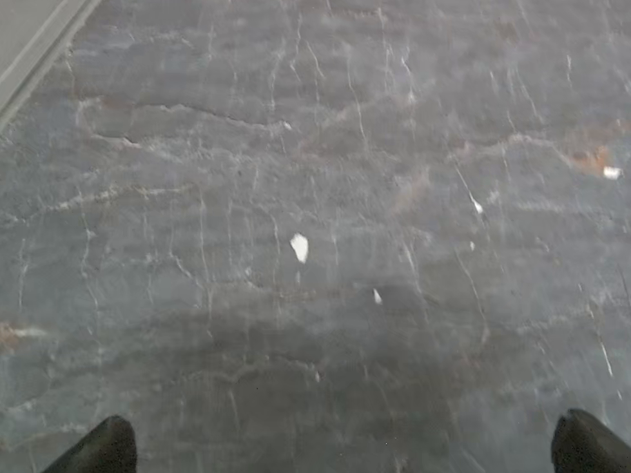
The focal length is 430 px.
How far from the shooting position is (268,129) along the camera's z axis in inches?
7.61

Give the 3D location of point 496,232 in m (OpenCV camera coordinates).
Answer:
(0.070, -0.002, 0.162)

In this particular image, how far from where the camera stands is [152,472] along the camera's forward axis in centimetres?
13.9

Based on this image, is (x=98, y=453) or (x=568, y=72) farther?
(x=568, y=72)

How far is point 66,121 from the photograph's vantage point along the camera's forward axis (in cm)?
20.5

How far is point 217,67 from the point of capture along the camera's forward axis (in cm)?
21.3

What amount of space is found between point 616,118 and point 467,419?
5.55 inches

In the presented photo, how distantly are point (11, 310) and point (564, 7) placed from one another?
28.2cm

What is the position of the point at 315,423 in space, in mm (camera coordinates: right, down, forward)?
(1, 54, 140)

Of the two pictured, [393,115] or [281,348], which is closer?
[281,348]

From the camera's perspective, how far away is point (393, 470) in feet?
0.436

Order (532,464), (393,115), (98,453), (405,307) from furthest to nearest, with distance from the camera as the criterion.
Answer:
(393,115) > (405,307) > (532,464) > (98,453)

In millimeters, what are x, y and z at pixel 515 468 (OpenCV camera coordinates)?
(60, 64, 130)

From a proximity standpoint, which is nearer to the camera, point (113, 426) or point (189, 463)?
point (113, 426)

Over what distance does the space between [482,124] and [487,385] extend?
104 mm

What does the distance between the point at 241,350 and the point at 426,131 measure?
113mm

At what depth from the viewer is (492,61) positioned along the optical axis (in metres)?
0.200

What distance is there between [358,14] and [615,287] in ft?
0.559

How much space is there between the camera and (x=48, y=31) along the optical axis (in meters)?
0.312

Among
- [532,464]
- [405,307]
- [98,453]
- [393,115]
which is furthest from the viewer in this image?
[393,115]

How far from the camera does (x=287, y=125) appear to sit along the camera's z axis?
193mm

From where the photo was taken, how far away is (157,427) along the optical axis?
0.474 feet

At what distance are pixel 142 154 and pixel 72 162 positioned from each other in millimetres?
30
